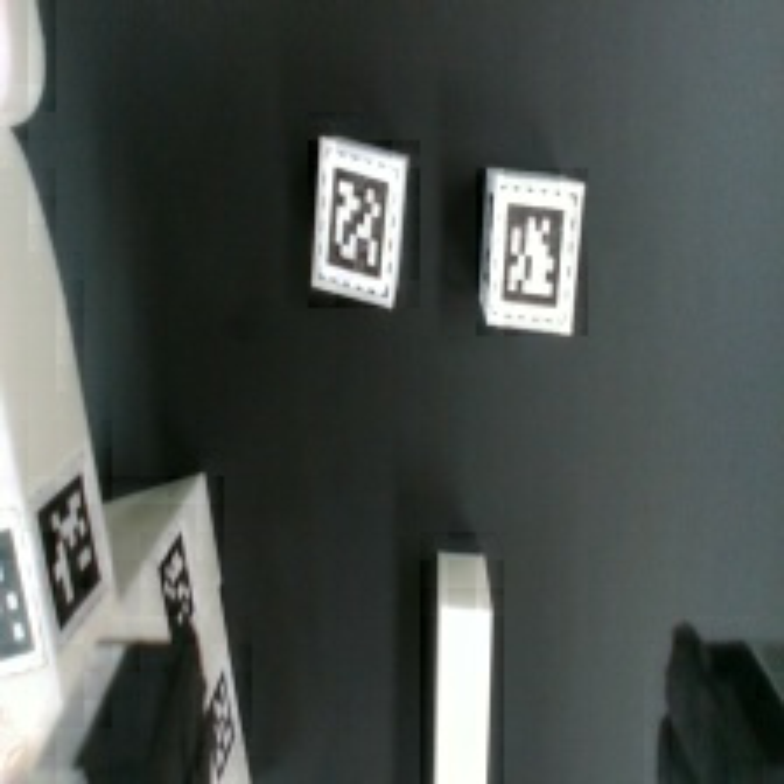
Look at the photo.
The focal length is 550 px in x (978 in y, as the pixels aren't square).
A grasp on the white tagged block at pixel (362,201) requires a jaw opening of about 0.031m.
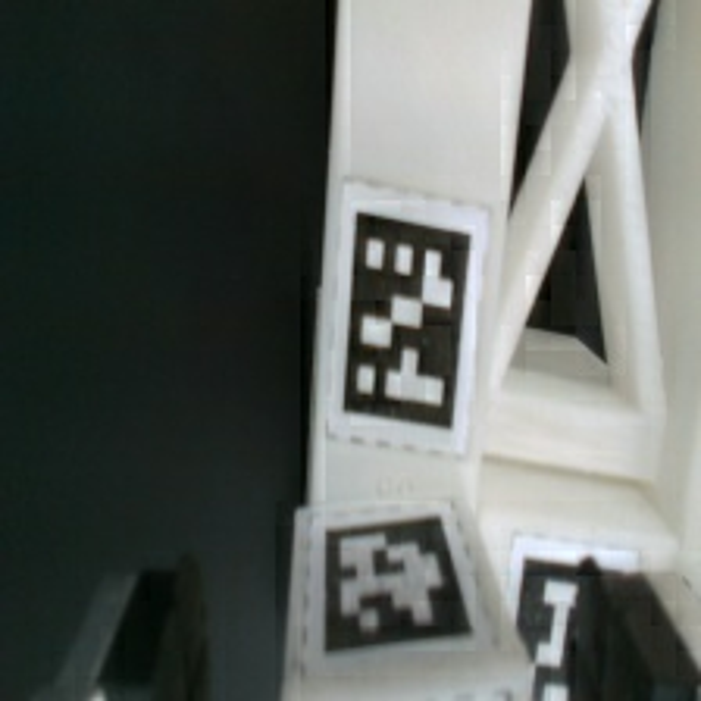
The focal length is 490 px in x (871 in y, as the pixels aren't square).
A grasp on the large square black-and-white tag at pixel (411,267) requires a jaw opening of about 0.023m.
